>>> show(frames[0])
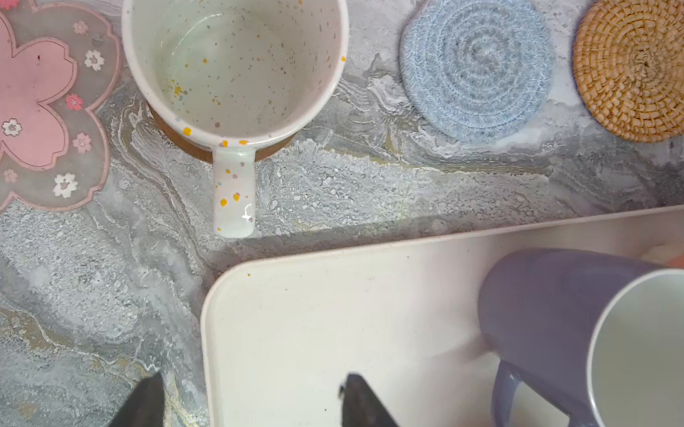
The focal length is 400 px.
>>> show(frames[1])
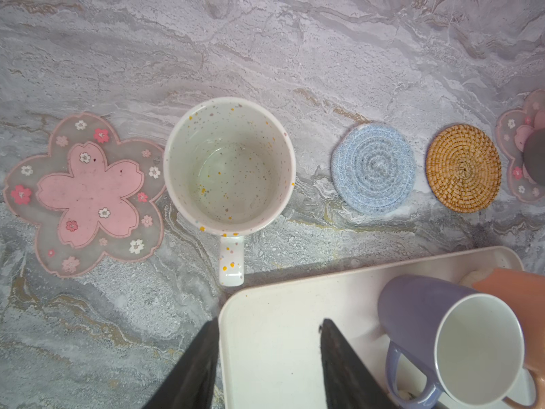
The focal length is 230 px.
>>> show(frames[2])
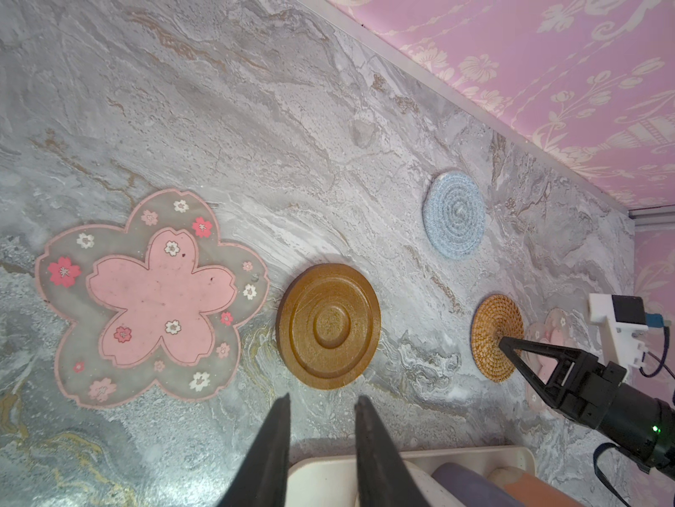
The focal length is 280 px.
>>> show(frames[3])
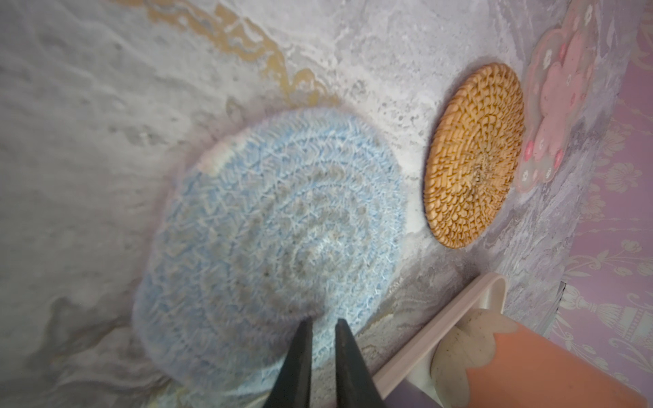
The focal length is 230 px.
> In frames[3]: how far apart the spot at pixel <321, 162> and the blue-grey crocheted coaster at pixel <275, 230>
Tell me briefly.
My estimate is 1.2 inches.
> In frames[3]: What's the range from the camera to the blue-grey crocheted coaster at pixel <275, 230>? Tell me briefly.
Somewhere near 3.4 inches.
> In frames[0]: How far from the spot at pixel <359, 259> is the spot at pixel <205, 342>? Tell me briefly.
My estimate is 4.3 inches.
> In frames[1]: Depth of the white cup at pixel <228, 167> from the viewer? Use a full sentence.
The camera is 9.5 inches from the white cup at pixel <228, 167>.
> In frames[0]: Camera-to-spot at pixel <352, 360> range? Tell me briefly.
The camera is 11.0 inches from the spot at pixel <352, 360>.
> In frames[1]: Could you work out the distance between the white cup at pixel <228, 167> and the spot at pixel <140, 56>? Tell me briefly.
I get 6.0 inches.
